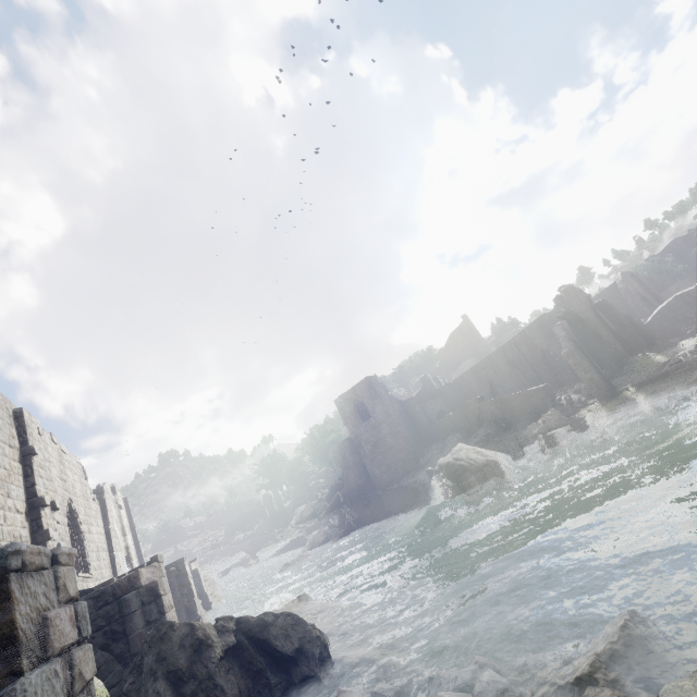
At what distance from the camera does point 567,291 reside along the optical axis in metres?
28.0

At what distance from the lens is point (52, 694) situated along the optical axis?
367cm

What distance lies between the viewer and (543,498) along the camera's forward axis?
16688 millimetres

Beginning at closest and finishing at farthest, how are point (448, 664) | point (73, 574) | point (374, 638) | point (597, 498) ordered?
point (73, 574) → point (448, 664) → point (374, 638) → point (597, 498)

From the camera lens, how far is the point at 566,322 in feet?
81.3

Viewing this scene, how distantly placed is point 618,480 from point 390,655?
12247 millimetres

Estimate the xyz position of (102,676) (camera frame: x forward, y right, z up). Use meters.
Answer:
(9.45, -6.66, -8.91)

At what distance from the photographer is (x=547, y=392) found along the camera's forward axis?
2644cm

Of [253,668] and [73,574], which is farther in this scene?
[253,668]

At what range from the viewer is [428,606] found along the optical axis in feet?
35.6

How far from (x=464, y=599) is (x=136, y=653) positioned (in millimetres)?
9488

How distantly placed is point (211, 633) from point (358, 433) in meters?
33.9

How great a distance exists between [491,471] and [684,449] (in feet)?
29.6

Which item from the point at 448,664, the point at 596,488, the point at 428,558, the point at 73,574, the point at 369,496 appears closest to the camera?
the point at 73,574

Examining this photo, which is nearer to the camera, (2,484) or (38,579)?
(38,579)

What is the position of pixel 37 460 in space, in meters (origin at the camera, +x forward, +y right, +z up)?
(12.12, -10.82, -3.88)

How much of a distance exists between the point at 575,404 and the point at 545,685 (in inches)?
919

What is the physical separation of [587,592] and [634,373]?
2030 cm

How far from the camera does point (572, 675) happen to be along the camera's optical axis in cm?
452

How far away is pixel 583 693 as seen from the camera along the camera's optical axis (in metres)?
4.22

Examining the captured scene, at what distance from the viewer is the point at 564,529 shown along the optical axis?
12766mm

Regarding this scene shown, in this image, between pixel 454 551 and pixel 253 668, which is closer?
pixel 253 668

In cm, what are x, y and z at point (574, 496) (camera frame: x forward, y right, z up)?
(1555, 1008, -658)
